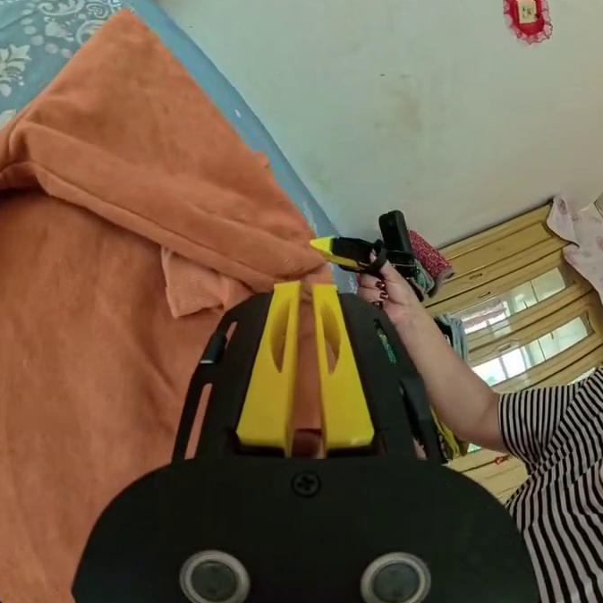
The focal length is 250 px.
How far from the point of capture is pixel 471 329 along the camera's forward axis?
6.248 ft

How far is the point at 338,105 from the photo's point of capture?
847 mm

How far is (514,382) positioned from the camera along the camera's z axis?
1609mm

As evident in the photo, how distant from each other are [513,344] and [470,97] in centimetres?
191.8

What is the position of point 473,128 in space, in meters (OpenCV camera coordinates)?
(0.954, -0.950, 0.985)

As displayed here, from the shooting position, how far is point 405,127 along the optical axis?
3.221ft

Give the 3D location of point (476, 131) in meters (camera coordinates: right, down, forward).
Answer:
(0.987, -0.954, 1.004)

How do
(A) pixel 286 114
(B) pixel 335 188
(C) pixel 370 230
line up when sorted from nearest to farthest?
(A) pixel 286 114 < (B) pixel 335 188 < (C) pixel 370 230

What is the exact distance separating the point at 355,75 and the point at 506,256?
2.068 meters

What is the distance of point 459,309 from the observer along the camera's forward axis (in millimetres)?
1958

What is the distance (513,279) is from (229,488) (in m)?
2.571

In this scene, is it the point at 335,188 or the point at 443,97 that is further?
the point at 335,188

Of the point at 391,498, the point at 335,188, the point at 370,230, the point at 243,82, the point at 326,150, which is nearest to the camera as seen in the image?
the point at 391,498

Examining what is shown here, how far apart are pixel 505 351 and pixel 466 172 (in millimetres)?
1502

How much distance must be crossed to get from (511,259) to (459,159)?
1233 millimetres

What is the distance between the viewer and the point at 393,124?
96.5 centimetres

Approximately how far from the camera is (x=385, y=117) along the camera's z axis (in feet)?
3.039

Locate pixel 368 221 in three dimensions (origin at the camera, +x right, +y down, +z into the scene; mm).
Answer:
(452, -542, 1617)

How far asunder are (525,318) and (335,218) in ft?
6.177

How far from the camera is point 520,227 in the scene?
180.9 cm

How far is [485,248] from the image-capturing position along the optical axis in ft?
6.420

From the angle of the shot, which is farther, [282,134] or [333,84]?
[282,134]

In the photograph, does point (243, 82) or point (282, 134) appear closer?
point (243, 82)
